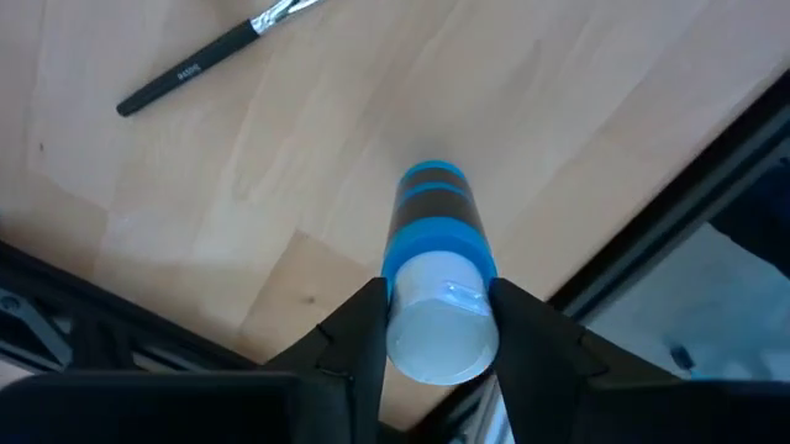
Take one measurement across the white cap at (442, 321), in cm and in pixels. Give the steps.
Actual span ≈ 3.2 cm
Opposite edges: (442, 252), (442, 384)
Span in pixels = 384 − 252 = 132 px
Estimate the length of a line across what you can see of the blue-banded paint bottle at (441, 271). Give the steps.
Actual span ≈ 3.0 cm
Opposite edges: (383, 274), (495, 270)
Span in pixels = √((495 − 383)² + (274 − 270)²) = 112 px
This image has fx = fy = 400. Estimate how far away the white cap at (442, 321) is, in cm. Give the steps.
Distance = focal length × actual span / span in pixels = 400 × 3.2 / 132 = 9.7 cm
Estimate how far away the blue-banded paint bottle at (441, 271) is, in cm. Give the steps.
Distance = focal length × actual span / span in pixels = 400 × 3.0 / 112 = 10.7 cm
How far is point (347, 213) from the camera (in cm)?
21.1
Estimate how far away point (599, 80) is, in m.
0.173
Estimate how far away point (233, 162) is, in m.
0.201
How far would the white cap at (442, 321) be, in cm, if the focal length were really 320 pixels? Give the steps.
Distance = focal length × actual span / span in pixels = 320 × 3.2 / 132 = 7.8 cm
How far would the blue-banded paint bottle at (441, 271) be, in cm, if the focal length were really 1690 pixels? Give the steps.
Distance = focal length × actual span / span in pixels = 1690 × 3.0 / 112 = 45.3 cm
